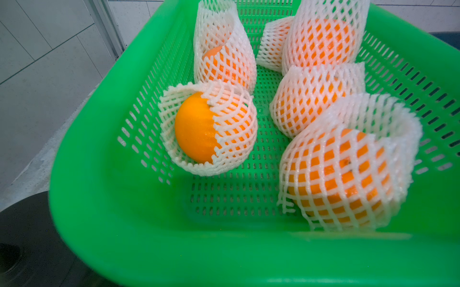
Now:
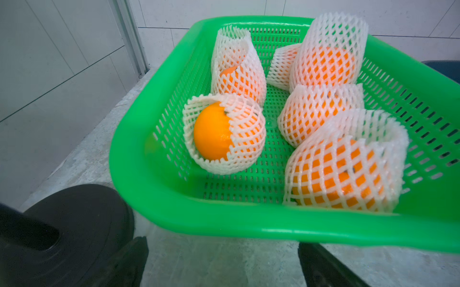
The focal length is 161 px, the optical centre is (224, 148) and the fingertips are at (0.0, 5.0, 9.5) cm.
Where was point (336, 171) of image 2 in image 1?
[339, 171]
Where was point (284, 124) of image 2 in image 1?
[277, 111]
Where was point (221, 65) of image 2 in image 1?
[204, 45]
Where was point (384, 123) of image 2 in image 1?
[390, 109]
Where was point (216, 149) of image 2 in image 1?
[201, 149]
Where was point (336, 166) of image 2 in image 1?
[339, 166]
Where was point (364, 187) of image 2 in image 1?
[370, 189]
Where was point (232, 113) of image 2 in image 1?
[217, 106]
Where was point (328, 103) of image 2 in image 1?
[327, 87]
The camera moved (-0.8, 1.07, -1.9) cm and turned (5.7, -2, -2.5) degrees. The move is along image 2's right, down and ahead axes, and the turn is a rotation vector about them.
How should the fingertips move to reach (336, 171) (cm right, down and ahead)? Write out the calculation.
Match in image 1: (339, 171)
Lens distortion: small
With the camera's turn undone = (339, 171) rotated by (-5.7, 2, 2.5) degrees = (349, 194)
Shift in y = 194 - 171 = 23 px
Pixels from centre = 194 - 148 = 46 px
Depth = (focal length * move down - pixels from centre * move ahead) / shift = (161 * 1.07 - 46 * (-1.9)) / 23 = (172.27 - (-87.4)) / 23 = 259.67 / 23 = 11.3 cm
Right of the camera = (x - centre x) * depth / focal length = (336 - 224) * 11.3 / 161 = 7.9 cm
Down from the camera = (y - centre y) * depth / focal length = (171 - 148) * 11.3 / 161 = 1.6 cm
Offset = (right, down, depth) - fingertips = (7.9, 1.6, 11.3) - (0.0, 5.0, 9.5) = (7.9, -3.4, 1.8) cm
Between the fingers? no
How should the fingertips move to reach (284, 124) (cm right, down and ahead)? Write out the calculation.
Match in image 1: (277, 111)
Lens distortion: small
With the camera's turn undone = (277, 111) rotated by (-5.7, 2, 2.5) degrees = (284, 130)
Shift in y = 130 - 124 = 6 px, too small to triangulate
Depth ≈ 20.6 cm
Right of the camera ≈ 7.6 cm
Down from the camera ≈ -2.9 cm
Offset = (right, down, depth) - fingertips = (7.6, -2.9, 20.6) - (0.0, 5.0, 9.5) = (7.6, -7.9, 11.1) cm
Between the fingers? no
